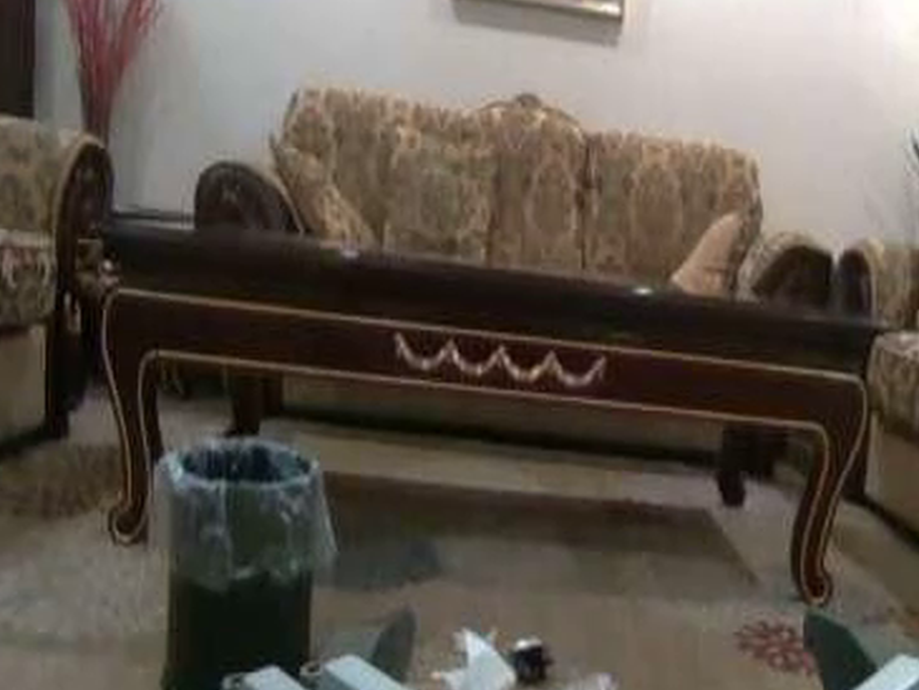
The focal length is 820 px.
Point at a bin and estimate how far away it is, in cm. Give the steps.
Pixel: (240, 567)
Edges: (168, 573), (327, 571)
Apparent size = sqrt((327 - 168)^2 + (573 - 571)^2) = 159 px
Physical size: about 22.3 cm
Depth = focal length * physical size / apparent size = 820 * 22.3 / 159 = 115.0 cm
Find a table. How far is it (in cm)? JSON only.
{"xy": [487, 336], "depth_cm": 172.8}
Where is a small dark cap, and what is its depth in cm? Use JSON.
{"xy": [529, 661], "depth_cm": 135.0}
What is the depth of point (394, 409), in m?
2.761
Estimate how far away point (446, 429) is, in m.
2.863
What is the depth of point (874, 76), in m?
3.780
